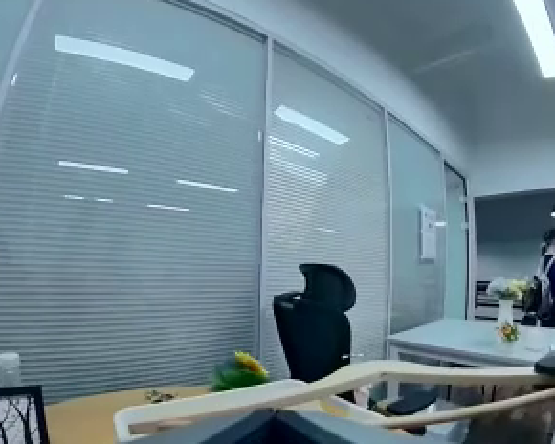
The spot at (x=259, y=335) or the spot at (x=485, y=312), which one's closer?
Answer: Going with the spot at (x=259, y=335).
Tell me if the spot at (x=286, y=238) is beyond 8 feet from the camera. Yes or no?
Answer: No
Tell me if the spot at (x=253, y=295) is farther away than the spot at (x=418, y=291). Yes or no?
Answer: No
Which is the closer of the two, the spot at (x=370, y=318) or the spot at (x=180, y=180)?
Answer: The spot at (x=180, y=180) is in front.
